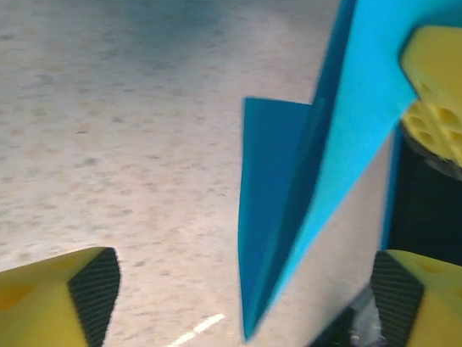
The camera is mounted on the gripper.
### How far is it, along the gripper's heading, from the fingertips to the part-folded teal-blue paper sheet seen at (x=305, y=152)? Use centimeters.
3.6 cm

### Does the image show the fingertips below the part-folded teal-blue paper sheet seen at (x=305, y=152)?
yes

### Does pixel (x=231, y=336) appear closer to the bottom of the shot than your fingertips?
yes

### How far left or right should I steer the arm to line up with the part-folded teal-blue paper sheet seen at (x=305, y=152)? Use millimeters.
21 mm right

